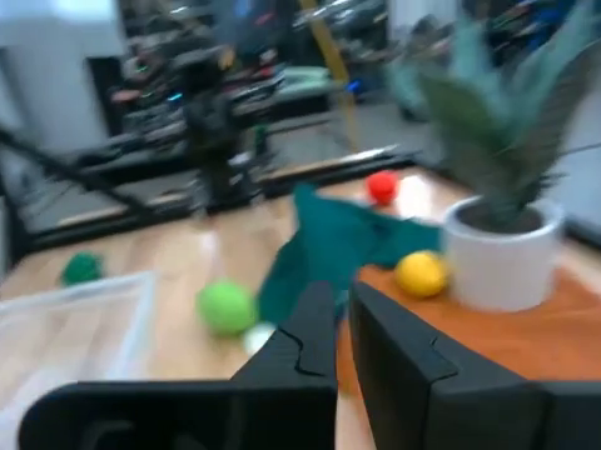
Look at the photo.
Q1. farther from camera: the surface at (187, 214) or the surface at (539, 119)?
A1. surface at (187, 214)

Q2. Identify the one closer to the camera: the surface at (107, 169) or the surface at (179, 373).
A2. surface at (179, 373)

Q3. The surface at (356, 181) is how far from the camera, in inches?
A3. 30.4

Q4. what is distance of the surface at (378, 404) to the camera
(Unit: inches)
A4. 3.1

Q5. Where along the depth axis is the surface at (497, 140), counting from the camera, in inches?
A5. 11.9

Q6. What is the direct line distance between the surface at (497, 140) and the surface at (378, 404), in inches?
A6. 10.9

